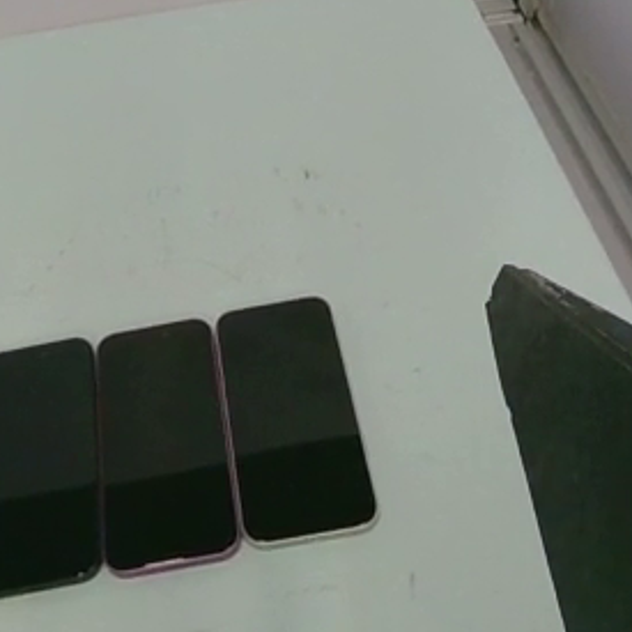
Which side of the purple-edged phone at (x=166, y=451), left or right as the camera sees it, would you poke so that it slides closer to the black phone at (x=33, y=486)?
right
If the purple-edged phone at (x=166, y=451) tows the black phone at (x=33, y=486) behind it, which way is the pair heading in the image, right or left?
right
